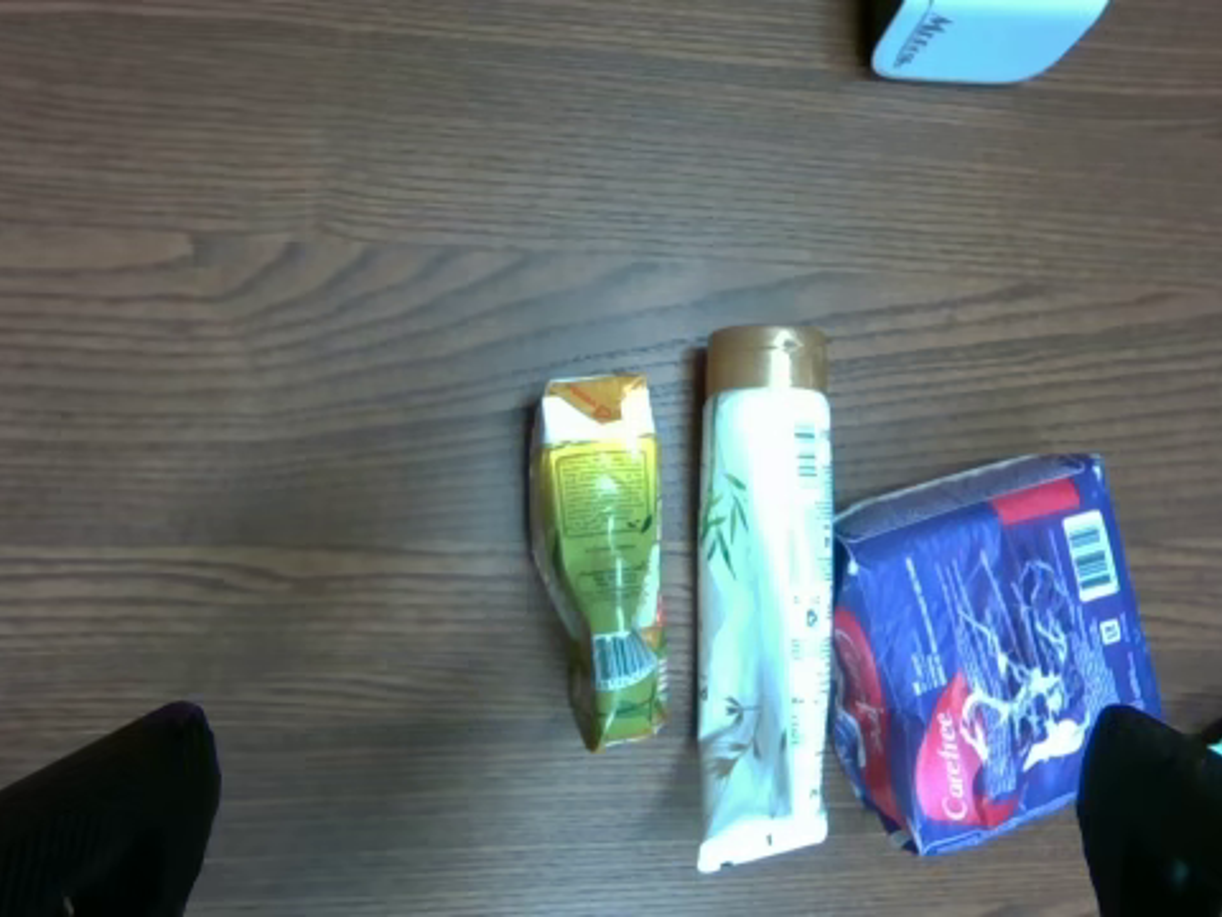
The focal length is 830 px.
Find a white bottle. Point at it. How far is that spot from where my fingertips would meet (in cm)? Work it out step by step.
Where the fingertips would meet: pixel (625, 754), depth: about 9.5 cm
White bottle: pixel (765, 485), depth: about 30.7 cm
Ahead = object depth - fingertip depth = 30.7 - 9.5 = 21.2 cm
Right of the fingertips: about 4.9 cm
Down from the fingertips: about -2.5 cm
Distance = sqrt(ahead^2 + right^2 + down^2) = sqrt(21.2^2 + 4.9^2 + (-2.5)^2) = 21.9 cm
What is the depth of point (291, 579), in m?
0.325
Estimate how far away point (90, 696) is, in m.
0.311
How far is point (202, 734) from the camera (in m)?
0.094
